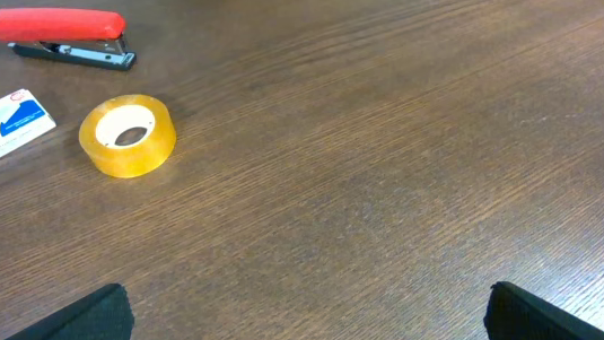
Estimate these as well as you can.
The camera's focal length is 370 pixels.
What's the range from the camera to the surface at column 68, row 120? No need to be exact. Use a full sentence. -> Along the camera's viewing axis, the surface at column 68, row 120 is 10 in out.
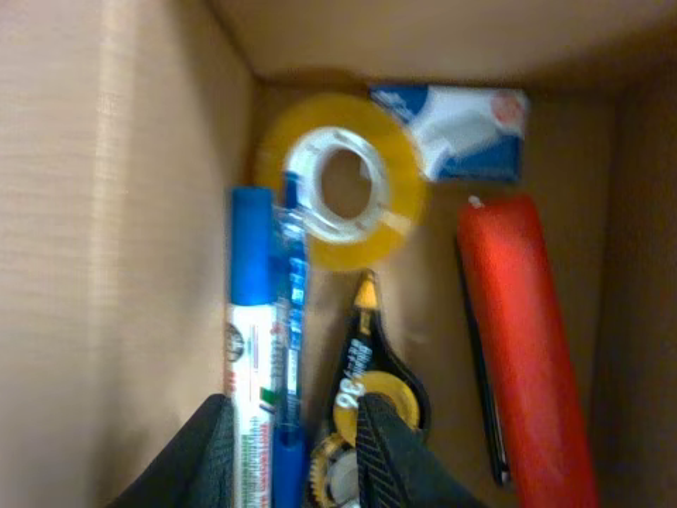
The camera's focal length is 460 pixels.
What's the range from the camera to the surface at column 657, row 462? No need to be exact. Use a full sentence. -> Along the camera's viewing axis, the surface at column 657, row 462 is 5 in out.
